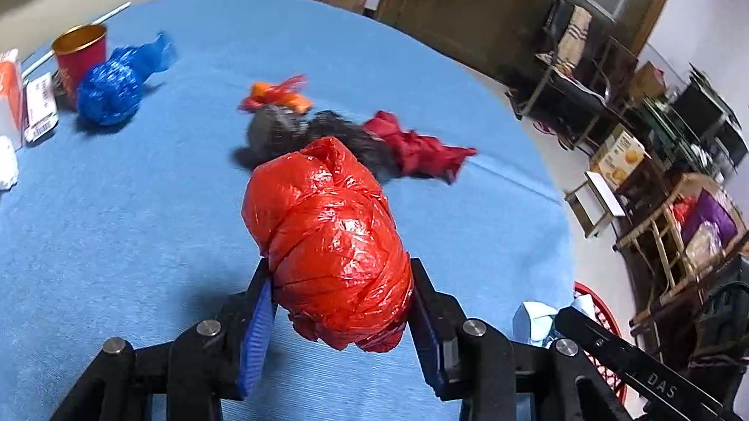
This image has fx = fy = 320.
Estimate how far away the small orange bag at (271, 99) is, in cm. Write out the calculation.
Real span ≈ 6.9 cm
Edge pixels: (240, 105), (302, 94)
Span in pixels = √((302 - 240)² + (105 - 94)²) = 63 px
Distance = focal length × real span / span in pixels = 320 × 6.9 / 63 = 35.0 cm
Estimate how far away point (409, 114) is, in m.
0.416
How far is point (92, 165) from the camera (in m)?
0.240
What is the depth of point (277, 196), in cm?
10.7
